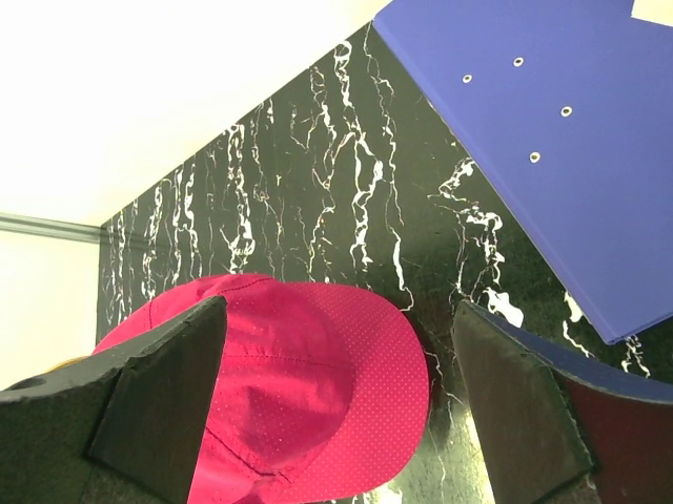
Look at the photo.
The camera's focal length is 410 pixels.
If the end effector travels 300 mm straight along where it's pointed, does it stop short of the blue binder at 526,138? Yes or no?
No.
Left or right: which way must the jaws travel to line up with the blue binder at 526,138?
right
